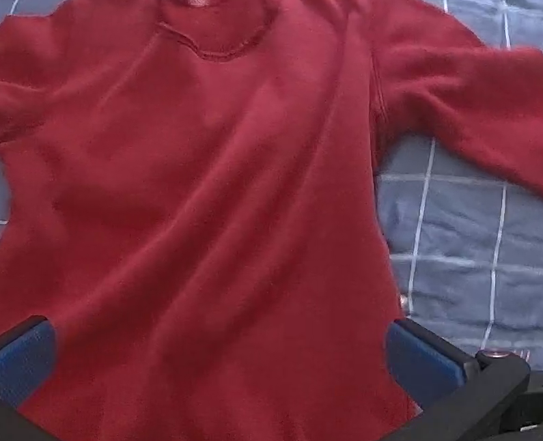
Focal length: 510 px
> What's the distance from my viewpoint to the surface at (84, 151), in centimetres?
40.9 centimetres
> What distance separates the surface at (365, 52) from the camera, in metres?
0.429 metres
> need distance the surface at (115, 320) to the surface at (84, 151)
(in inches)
5.7 inches
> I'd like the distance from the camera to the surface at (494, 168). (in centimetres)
39.2 centimetres
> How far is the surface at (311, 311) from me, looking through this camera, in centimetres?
37.5 centimetres
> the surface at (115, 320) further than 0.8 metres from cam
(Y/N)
N
